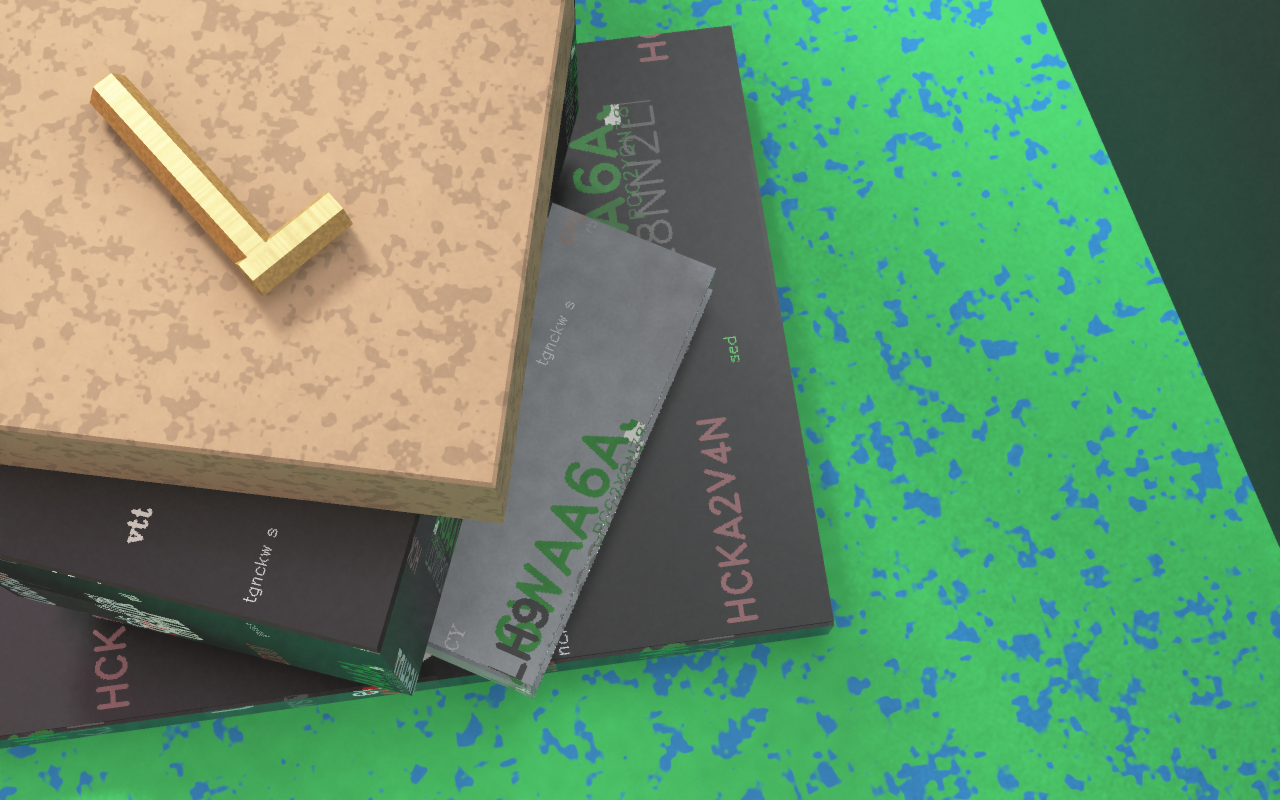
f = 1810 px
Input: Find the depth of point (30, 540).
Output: 14.8 in
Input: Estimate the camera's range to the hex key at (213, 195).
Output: 14.0 in
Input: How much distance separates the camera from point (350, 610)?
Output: 14.6 in
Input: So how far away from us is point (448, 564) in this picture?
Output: 17.3 in
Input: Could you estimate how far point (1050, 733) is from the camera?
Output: 18.4 in
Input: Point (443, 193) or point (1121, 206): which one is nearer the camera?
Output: Point (443, 193)
